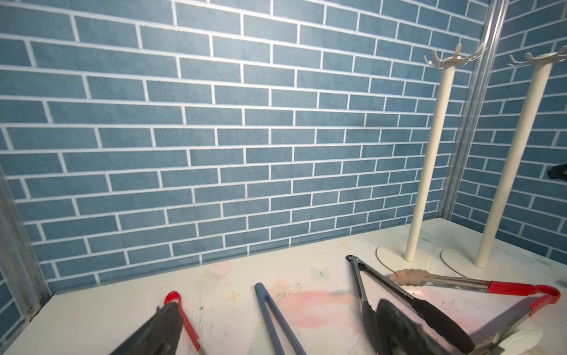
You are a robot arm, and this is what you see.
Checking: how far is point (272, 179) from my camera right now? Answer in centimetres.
51.1 cm
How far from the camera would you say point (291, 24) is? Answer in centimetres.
43.0 cm
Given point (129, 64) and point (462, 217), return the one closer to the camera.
Point (129, 64)
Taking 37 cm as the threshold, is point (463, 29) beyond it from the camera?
Yes
